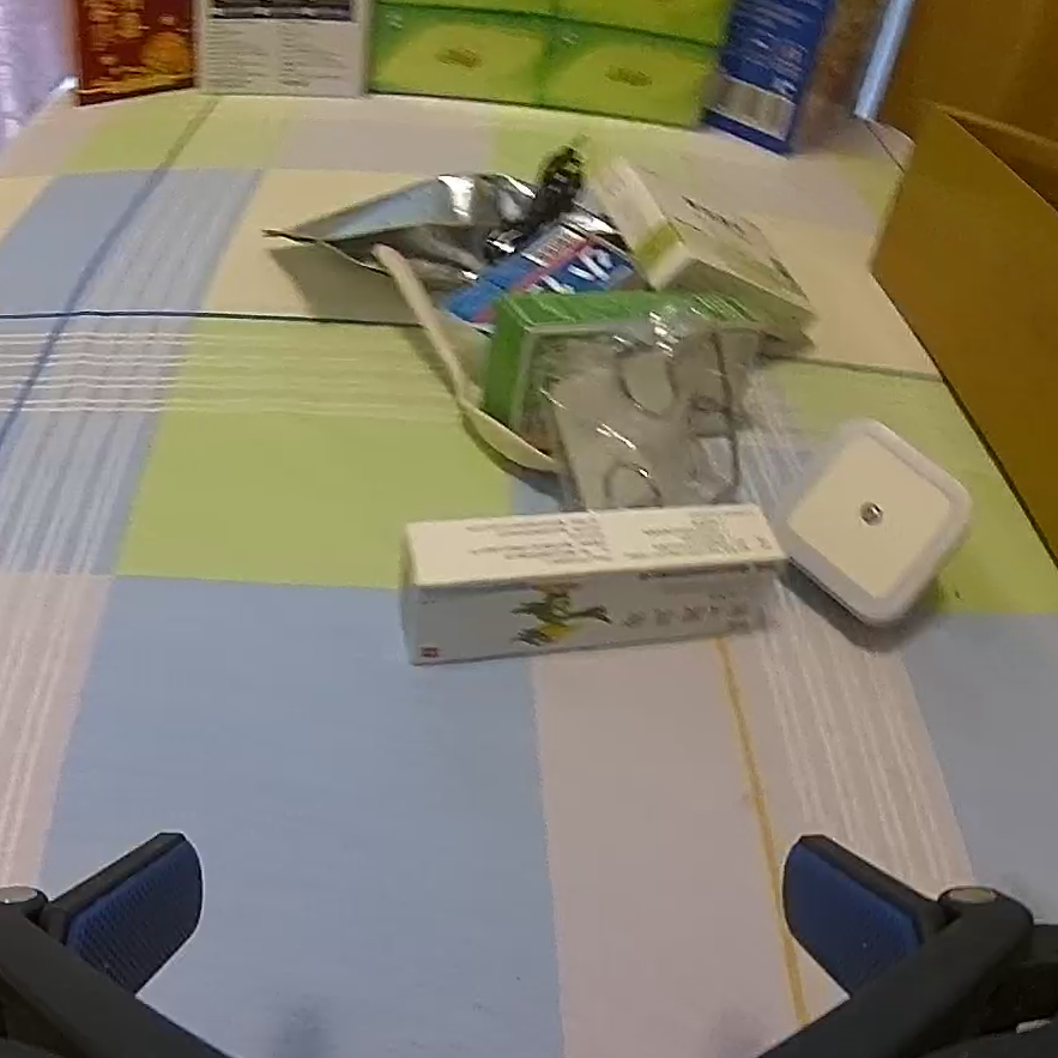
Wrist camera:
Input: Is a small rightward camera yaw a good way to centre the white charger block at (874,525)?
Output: yes
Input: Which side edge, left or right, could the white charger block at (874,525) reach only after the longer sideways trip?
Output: left
